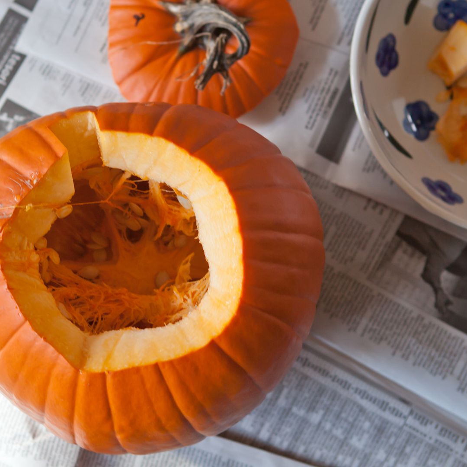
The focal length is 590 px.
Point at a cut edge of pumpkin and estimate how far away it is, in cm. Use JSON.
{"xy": [143, 167], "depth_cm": 38.6}
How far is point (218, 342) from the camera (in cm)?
37.2
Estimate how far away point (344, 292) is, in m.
0.542
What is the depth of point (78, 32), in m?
0.575
